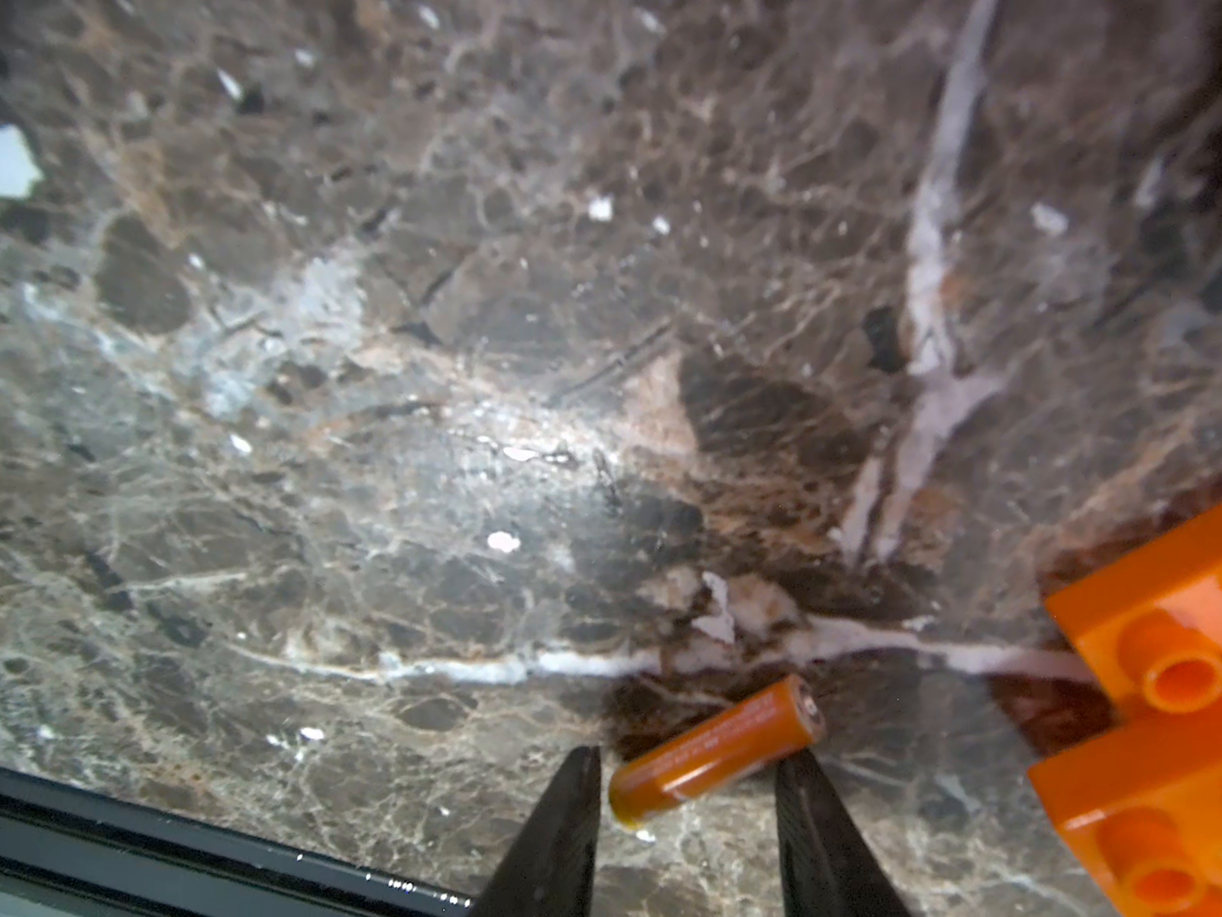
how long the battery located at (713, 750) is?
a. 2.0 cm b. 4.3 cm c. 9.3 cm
b.
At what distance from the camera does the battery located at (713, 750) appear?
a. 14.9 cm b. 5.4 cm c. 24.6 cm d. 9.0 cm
d.
